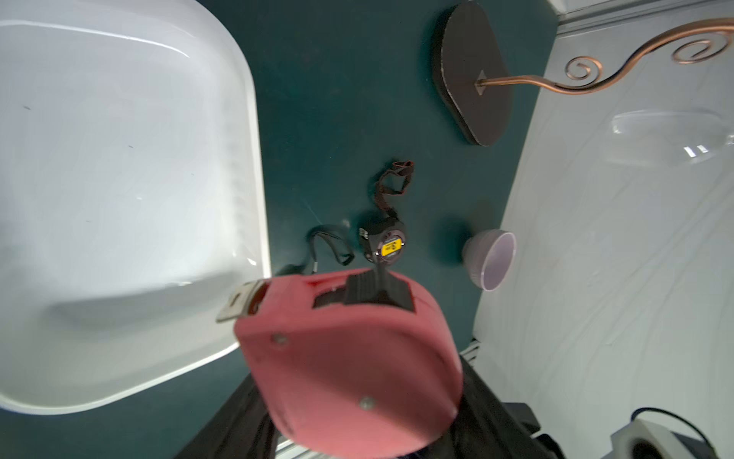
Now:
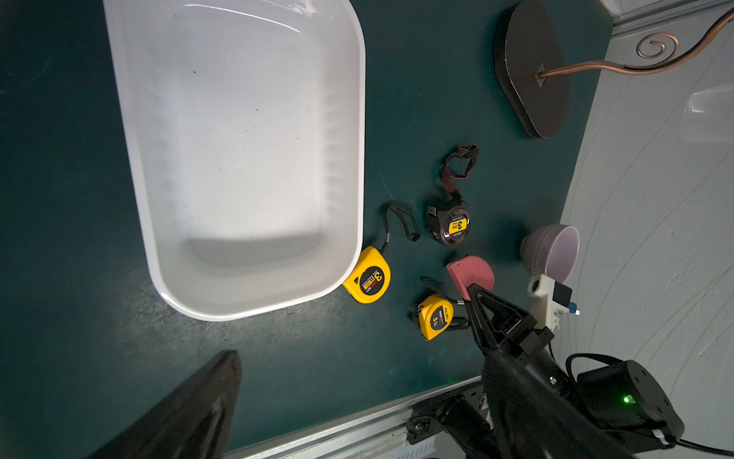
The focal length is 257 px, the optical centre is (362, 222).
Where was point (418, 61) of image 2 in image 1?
[342, 74]
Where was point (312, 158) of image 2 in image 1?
[214, 194]
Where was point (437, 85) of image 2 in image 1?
[367, 99]
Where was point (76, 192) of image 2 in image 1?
out of view
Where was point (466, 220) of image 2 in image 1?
[400, 241]
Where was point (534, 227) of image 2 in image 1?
[476, 230]
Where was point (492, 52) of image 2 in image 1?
[429, 60]
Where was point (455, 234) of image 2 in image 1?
[389, 255]
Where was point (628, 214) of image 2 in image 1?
[560, 216]
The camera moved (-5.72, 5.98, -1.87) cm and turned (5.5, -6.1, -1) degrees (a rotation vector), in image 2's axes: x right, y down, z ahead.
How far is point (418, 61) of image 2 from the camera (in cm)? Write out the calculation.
Match in image 1: (342, 74)
Lens distortion: small, but non-square pixels can throw off triangulation
Depth ≈ 31.2 cm
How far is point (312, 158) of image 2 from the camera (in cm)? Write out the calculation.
Match in image 1: (214, 194)
Lens distortion: small
With the camera's turn undone = (214, 194) rotated by (-5.5, 6.1, 1) degrees = (249, 217)
Shift in x = 249 − 312 = -63 px
Pixels from centre = 249 − 362 = -113 px
Depth = (focal length × move right − pixels from centre × move ahead) / shift = (257 × (-5.72) − (-113) × (-1.87)) / (-63) = (-1470.04 − 211.31) / (-63) = -1681.35 / (-63) = 26.7 cm
